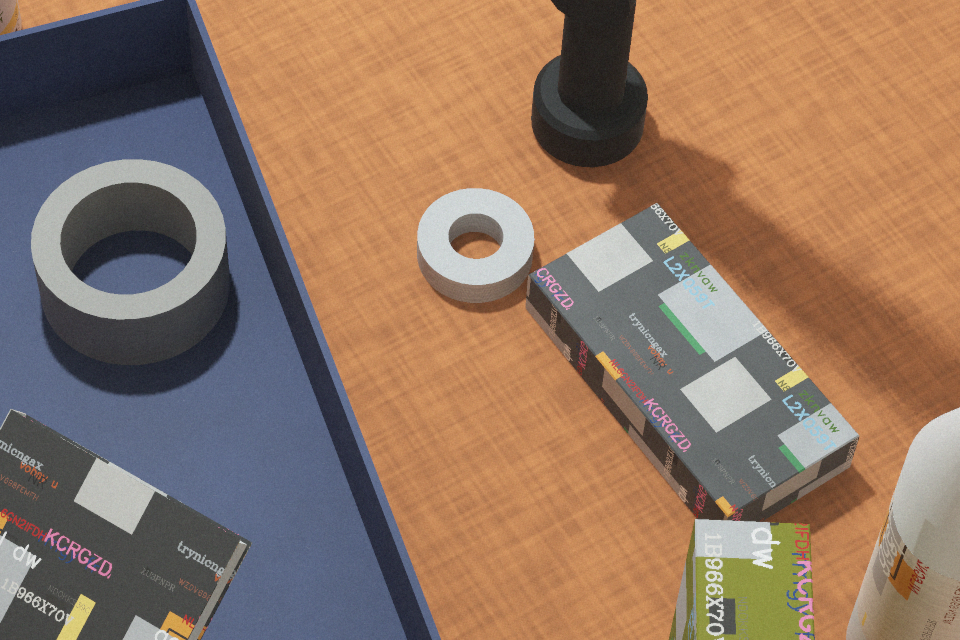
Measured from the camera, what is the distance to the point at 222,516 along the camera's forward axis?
1412 millimetres

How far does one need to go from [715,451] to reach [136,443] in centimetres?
31.9

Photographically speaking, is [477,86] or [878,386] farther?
[477,86]

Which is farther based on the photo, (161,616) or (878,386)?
(878,386)

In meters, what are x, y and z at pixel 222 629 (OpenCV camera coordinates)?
(-0.137, 0.164, 1.376)

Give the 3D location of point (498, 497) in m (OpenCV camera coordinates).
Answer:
(0.010, 0.098, 1.428)

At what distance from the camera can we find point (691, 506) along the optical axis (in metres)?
1.422

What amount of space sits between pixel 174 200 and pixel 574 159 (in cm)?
24.1

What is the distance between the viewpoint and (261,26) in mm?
1600

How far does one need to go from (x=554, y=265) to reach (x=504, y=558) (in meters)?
0.174

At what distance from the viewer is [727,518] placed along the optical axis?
4.549 ft

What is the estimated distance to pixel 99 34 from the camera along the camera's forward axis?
59.73 inches

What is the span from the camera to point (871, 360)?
1.483 m

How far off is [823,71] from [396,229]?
28.8 centimetres

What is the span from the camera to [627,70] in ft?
5.073

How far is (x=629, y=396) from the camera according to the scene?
1.423 m

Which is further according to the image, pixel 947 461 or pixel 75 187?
pixel 75 187
